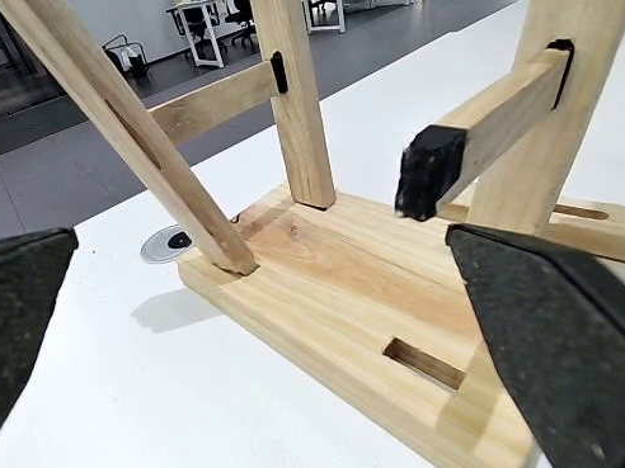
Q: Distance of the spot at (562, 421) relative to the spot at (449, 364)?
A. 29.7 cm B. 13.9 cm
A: B
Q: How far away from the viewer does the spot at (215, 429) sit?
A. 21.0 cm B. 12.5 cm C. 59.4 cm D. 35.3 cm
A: A
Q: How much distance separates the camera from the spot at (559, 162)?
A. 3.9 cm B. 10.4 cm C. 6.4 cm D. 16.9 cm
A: D
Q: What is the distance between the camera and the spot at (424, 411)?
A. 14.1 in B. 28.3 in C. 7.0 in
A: C
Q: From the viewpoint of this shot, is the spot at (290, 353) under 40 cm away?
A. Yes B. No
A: A
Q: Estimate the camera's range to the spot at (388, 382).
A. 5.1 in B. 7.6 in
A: B
